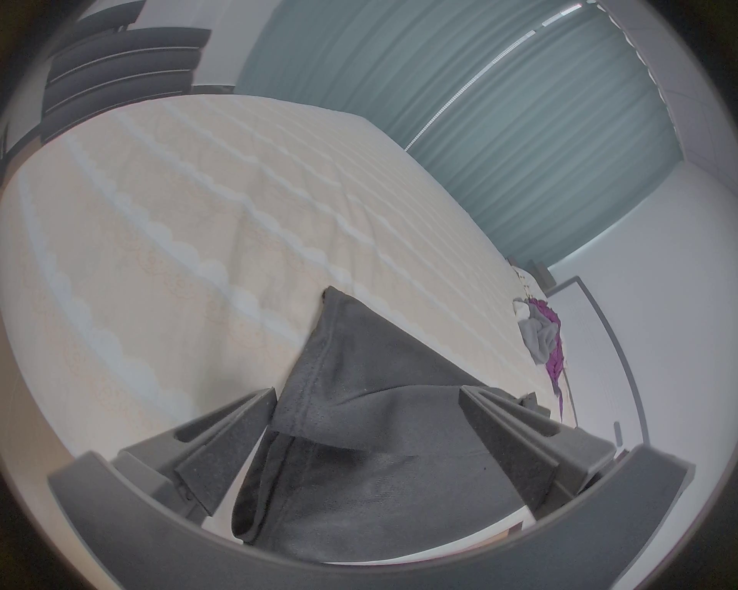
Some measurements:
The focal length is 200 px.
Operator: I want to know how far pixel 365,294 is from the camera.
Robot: Roughly 20.1 centimeters
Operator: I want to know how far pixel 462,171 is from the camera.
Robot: Roughly 118.7 centimeters
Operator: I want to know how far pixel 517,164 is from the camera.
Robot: Roughly 102.1 centimeters
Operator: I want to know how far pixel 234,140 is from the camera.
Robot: Roughly 19.4 centimeters
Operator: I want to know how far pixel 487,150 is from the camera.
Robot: Roughly 103.6 centimeters
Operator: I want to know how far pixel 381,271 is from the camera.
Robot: Roughly 23.6 centimeters
